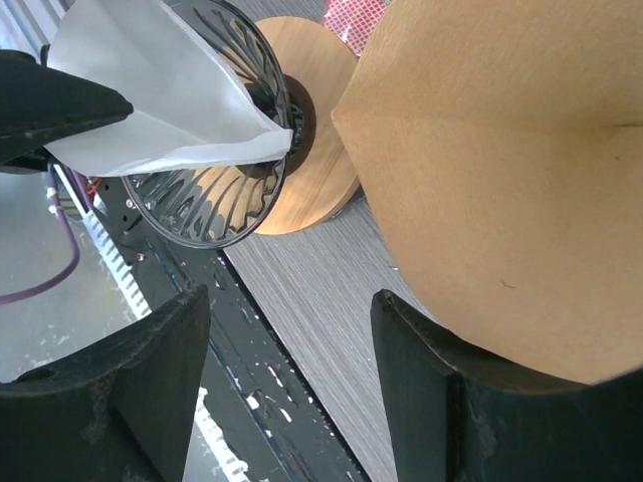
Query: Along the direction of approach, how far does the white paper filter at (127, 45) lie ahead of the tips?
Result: 9.8 centimetres
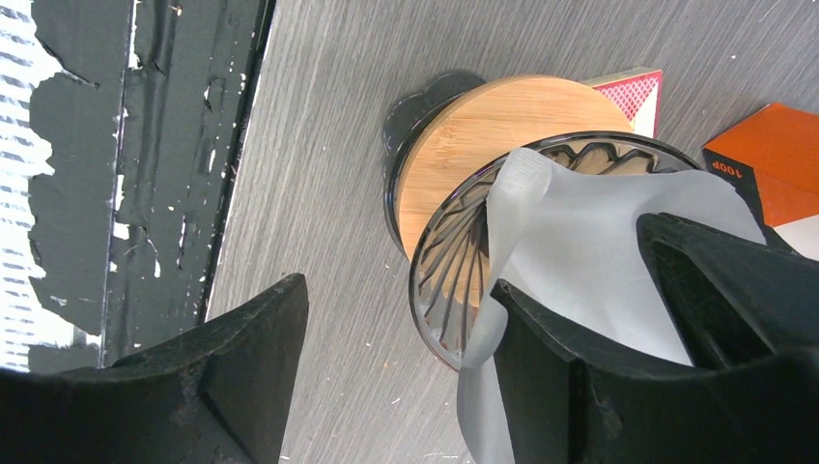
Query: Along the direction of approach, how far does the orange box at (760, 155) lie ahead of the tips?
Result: 13.2 centimetres
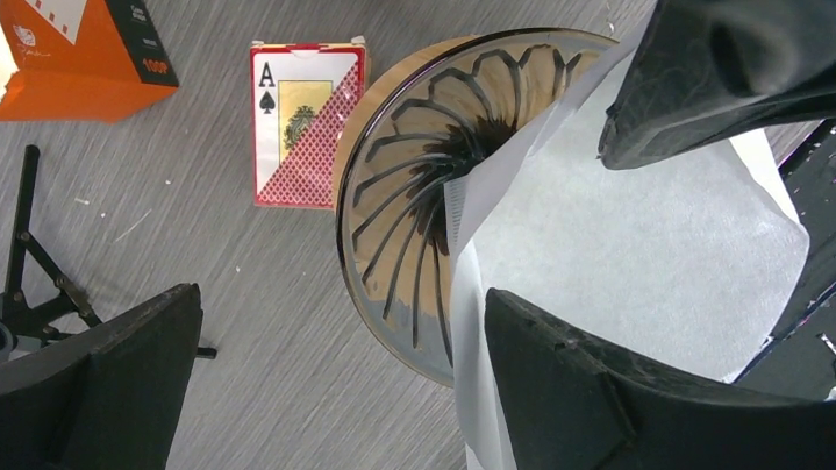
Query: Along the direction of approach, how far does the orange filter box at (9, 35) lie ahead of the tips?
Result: 9.5 centimetres
